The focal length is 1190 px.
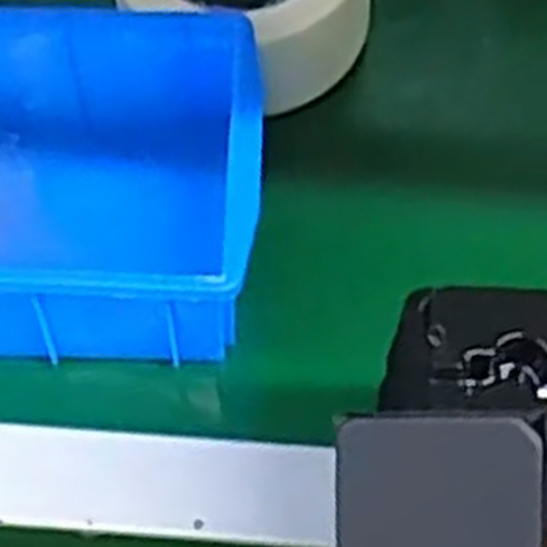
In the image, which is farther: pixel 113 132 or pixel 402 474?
pixel 113 132

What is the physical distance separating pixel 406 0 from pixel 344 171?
4.20 inches

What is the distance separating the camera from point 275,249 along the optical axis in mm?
532

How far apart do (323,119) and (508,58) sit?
3.92 inches

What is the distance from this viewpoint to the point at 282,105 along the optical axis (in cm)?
53.2

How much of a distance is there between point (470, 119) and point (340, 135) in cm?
6.4

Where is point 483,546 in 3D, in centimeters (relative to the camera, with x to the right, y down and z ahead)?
(3.3, 4.3, 18.5)

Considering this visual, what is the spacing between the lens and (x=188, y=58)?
1.658 feet

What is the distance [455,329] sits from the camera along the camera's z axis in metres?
0.33

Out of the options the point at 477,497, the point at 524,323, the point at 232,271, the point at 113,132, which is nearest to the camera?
the point at 477,497

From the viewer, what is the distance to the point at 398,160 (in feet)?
1.84

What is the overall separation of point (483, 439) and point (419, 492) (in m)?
0.01

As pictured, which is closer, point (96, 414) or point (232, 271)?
point (232, 271)

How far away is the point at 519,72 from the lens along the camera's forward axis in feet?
1.91

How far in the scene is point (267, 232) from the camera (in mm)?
532

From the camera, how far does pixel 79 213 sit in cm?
51.2

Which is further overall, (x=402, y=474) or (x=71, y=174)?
(x=71, y=174)

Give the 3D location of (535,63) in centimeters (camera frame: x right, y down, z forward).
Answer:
(12.6, -10.0, 58.4)

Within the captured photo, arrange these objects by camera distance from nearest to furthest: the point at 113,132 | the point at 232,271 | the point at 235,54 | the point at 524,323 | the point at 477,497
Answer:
1. the point at 477,497
2. the point at 524,323
3. the point at 232,271
4. the point at 235,54
5. the point at 113,132

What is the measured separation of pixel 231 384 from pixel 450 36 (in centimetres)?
20.5

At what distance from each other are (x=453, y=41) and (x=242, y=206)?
0.643 ft

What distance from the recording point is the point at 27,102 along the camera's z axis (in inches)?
20.82

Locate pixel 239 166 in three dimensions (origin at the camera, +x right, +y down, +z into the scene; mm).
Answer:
(-13, -39, 449)
